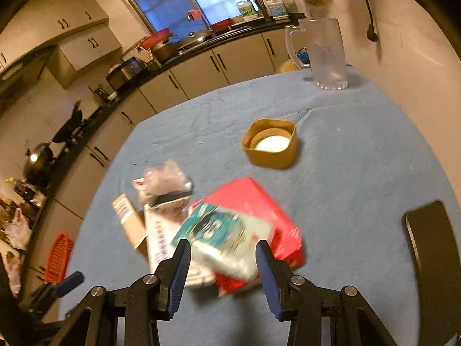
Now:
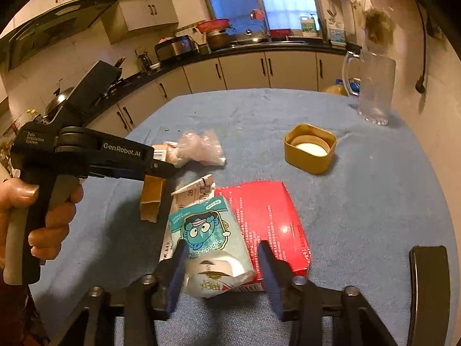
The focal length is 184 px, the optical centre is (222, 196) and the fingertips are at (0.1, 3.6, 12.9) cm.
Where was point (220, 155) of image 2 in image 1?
[185, 181]
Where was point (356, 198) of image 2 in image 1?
[331, 180]
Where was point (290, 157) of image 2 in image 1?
[254, 160]
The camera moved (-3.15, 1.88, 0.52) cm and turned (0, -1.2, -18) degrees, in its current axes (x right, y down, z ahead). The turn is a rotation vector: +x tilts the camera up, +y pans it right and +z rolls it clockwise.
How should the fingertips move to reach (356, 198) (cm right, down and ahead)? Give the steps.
In image 1: (331, 180)
Lens distortion: too large to triangulate
Depth by eye ~ 17.5 cm
Right of the camera ~ 15.9 cm
Down from the camera ~ 0.3 cm
From the fingertips = (right, down, depth) - fingertips = (15.9, 0.3, 17.5) - (0.1, 3.6, 12.9) = (15.8, -3.3, 4.6) cm
Would closing now pinch that exact spot? no
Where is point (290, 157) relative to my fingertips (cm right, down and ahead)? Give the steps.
In image 1: (254, 160)
Lens distortion: too large to triangulate
Depth by eye ~ 22.5 cm
Right of the camera ~ 9.0 cm
Down from the camera ~ -5.0 cm
From the fingertips = (right, down, depth) - fingertips = (9.0, -5.0, 22.5) - (0.1, 3.6, 12.9) = (8.9, -8.6, 9.6) cm
Would closing now pinch that exact spot? no
